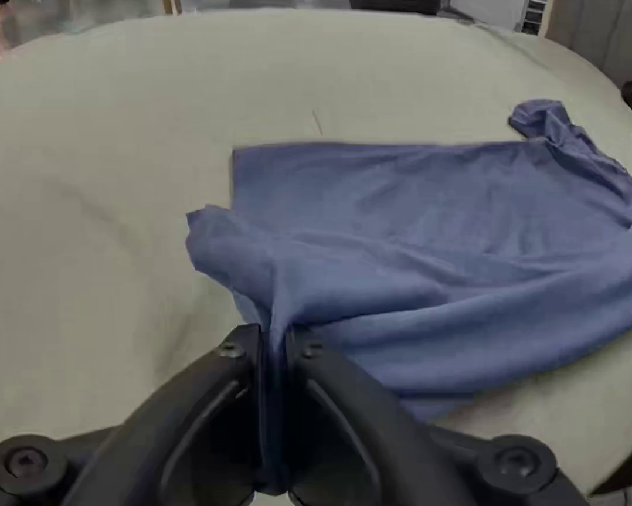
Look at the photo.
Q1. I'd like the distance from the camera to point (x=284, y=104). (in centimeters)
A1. 44.1 cm

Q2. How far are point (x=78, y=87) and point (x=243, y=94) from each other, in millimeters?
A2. 339 mm

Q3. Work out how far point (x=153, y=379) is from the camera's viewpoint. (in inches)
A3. 8.5 in

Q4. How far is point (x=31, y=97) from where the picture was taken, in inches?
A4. 16.9 in

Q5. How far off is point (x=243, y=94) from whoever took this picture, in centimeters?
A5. 45.1 cm

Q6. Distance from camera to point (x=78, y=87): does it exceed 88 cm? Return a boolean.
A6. false

